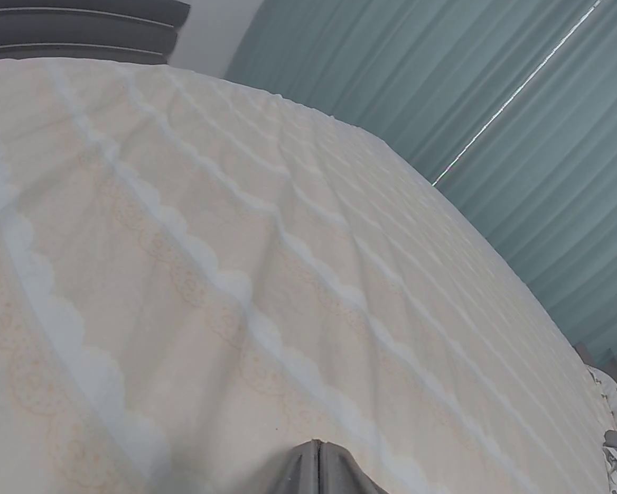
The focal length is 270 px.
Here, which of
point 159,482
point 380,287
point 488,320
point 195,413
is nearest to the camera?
point 159,482

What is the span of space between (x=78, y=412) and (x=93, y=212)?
0.332 feet

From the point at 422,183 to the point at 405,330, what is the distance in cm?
88.1

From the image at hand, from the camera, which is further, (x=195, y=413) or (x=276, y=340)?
(x=276, y=340)

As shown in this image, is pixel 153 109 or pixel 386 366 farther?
pixel 153 109

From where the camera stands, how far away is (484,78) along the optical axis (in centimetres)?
117.5

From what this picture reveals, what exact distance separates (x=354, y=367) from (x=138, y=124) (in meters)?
0.254

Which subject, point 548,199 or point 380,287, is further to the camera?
point 548,199

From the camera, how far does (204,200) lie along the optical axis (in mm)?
181

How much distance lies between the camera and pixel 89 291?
0.094m

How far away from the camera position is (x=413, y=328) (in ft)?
0.678

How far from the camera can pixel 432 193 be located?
0.929m

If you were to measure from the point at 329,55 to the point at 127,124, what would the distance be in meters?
1.723

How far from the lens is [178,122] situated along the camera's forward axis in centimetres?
25.0

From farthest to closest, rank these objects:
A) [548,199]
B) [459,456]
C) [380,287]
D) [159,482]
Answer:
[548,199], [380,287], [459,456], [159,482]

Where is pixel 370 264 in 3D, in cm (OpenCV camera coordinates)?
(5.5, 1.5, 24.1)

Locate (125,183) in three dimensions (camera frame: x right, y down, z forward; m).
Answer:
(-0.110, -0.043, 0.152)

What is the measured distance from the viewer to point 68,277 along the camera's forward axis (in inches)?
3.67

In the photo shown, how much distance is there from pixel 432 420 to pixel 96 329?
7.45 inches

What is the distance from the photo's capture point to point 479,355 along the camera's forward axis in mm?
246

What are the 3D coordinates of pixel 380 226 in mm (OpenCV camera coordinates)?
(87, -27, 332)

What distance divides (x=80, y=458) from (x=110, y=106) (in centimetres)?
26.7

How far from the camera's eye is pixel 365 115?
5.071ft
